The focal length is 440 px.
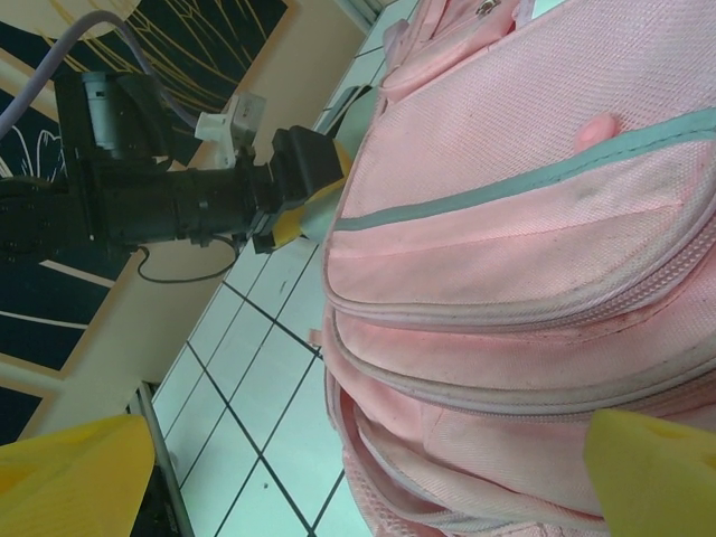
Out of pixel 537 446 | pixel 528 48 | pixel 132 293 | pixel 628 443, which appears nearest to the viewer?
pixel 628 443

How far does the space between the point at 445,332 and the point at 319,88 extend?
26.06 inches

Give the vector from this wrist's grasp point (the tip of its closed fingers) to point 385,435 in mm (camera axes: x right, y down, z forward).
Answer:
(12, 45, 123)

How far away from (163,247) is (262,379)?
1.107 ft

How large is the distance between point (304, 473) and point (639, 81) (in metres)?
0.32

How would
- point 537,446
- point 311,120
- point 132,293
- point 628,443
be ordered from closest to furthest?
point 628,443
point 537,446
point 132,293
point 311,120

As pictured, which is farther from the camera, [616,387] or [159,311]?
[159,311]

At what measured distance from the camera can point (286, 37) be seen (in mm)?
708

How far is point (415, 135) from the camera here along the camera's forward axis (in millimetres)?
258

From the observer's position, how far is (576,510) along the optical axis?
0.427 ft

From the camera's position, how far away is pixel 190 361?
592mm

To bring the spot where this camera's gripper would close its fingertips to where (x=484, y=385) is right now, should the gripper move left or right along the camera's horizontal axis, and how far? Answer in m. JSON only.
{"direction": "right", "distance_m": 0.043}

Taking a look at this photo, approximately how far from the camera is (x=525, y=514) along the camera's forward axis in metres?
0.14

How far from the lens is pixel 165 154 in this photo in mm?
338

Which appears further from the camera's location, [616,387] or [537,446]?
[537,446]

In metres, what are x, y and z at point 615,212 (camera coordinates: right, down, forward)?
(0.073, -0.017, 0.124)

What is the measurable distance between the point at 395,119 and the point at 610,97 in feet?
0.49

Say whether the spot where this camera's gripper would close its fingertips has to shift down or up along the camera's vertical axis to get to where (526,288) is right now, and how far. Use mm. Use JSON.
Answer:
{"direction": "up", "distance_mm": 30}

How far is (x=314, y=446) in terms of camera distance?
33.9 cm

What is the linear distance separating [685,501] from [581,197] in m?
0.09

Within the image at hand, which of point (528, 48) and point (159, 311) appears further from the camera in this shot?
point (159, 311)

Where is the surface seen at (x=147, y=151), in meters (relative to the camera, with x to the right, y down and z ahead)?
(-0.158, -0.091, 0.329)

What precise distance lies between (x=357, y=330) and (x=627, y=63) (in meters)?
0.17

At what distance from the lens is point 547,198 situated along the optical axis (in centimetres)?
14.9

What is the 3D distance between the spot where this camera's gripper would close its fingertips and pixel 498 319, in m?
0.07

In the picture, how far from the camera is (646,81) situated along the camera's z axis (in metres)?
0.14

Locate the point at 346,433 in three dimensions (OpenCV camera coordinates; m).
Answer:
(-0.006, 0.086, 0.236)
